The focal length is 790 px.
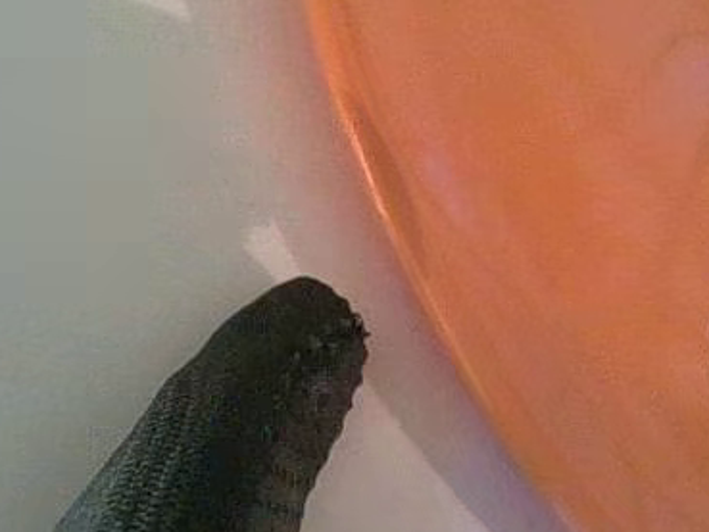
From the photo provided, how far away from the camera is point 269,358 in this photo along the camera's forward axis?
8.0 cm

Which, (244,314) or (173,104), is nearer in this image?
(244,314)

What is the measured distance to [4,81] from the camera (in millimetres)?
105

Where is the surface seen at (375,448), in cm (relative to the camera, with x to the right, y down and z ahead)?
(0.3, 2.6, 11.0)

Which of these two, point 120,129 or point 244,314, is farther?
point 120,129

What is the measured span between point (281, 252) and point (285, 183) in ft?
0.037

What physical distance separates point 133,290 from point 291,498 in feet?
0.124

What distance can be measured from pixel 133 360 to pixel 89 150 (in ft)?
0.094

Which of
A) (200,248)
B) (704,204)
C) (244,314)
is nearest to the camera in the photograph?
(244,314)

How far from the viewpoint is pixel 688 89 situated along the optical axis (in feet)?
0.665

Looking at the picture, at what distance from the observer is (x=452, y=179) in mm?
125

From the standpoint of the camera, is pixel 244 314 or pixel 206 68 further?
pixel 206 68

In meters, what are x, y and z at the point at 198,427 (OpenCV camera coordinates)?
(-0.013, 0.014, 0.070)

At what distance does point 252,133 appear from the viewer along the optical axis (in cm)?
12.0

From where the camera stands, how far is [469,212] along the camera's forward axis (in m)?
0.125

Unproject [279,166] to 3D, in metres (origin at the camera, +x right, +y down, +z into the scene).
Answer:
(-0.011, -0.015, 0.119)

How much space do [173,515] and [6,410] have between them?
0.037 m

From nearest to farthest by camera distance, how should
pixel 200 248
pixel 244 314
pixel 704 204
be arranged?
1. pixel 244 314
2. pixel 200 248
3. pixel 704 204

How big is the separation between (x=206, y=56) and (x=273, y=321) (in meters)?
0.053

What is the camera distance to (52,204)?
0.102 metres

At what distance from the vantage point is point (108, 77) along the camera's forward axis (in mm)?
113

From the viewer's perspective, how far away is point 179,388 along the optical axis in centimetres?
7.5
